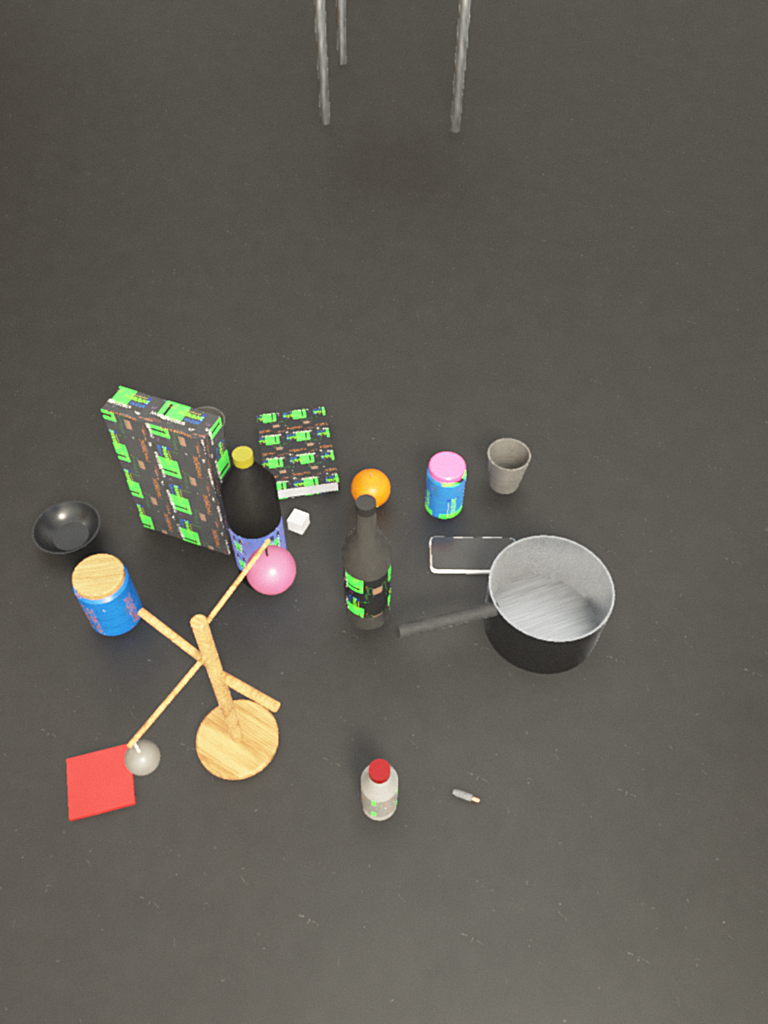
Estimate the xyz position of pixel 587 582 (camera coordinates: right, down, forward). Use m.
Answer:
(0.346, 0.120, 1.420)

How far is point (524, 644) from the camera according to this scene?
1306 millimetres

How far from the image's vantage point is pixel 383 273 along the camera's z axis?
6.594 feet

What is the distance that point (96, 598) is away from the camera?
4.298 feet

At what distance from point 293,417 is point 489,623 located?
600mm

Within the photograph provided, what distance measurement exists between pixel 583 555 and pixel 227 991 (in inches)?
32.55

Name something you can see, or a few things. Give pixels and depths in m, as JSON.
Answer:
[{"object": "bottle", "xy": [367, 568], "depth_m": 1.266}, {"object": "box", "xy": [172, 466], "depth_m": 1.348}]

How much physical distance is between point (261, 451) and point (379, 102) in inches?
57.19

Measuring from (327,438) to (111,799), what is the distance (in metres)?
0.761

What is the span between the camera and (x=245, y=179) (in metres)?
2.256

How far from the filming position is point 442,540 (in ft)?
4.980

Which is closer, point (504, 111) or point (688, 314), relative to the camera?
point (688, 314)

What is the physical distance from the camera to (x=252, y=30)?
9.233 ft

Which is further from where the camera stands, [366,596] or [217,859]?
[366,596]

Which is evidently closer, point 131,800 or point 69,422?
point 131,800

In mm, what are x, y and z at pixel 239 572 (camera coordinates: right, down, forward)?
(-253, 106, 1460)

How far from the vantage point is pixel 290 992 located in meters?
1.085

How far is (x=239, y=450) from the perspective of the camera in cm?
124.3
